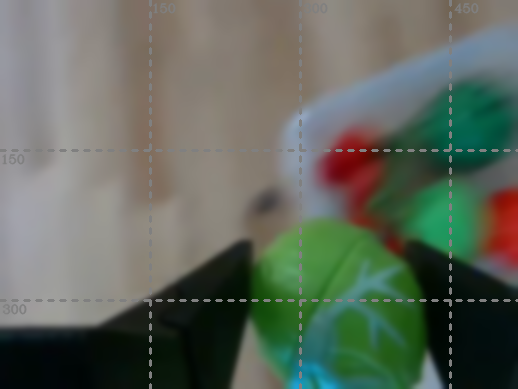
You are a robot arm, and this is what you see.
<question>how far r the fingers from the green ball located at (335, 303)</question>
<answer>approx. 2.8 centimeters</answer>
